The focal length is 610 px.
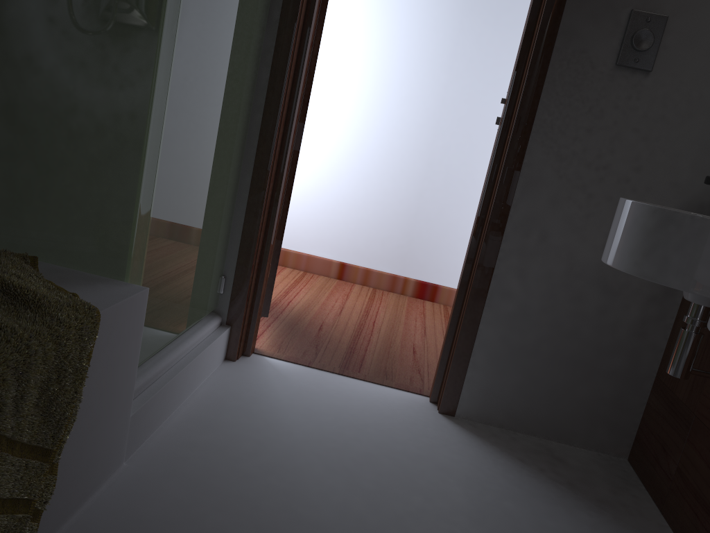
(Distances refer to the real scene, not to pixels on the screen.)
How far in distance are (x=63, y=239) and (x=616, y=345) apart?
170 cm

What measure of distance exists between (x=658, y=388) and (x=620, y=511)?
0.45 m

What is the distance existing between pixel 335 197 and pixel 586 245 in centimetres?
191

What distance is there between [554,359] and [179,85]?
146 centimetres

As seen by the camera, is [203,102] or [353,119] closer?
[203,102]

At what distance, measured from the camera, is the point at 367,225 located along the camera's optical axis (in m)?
3.68

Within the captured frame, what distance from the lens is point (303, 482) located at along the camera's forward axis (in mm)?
1575

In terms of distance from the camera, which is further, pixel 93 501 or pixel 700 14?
pixel 700 14

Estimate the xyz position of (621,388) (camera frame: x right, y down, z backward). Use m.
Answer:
(0.90, 0.41, -2.08)

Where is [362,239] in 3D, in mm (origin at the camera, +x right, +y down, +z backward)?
(48, -160, -3695)

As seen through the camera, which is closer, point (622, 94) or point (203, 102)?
point (203, 102)

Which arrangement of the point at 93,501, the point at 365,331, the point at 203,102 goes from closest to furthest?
the point at 93,501 → the point at 203,102 → the point at 365,331

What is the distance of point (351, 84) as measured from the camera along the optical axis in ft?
11.6

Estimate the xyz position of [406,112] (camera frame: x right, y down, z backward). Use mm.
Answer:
(296, -884, -3525)

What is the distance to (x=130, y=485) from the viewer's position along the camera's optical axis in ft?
4.65

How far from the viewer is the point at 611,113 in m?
1.92

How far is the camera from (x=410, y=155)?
3.57 meters

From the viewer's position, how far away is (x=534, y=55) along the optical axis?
1911 millimetres

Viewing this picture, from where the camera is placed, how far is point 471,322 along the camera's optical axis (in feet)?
6.87

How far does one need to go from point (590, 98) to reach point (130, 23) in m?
1.36

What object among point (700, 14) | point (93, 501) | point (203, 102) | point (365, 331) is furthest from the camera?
point (365, 331)

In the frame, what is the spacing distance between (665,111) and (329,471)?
1.47 m

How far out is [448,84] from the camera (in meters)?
3.47
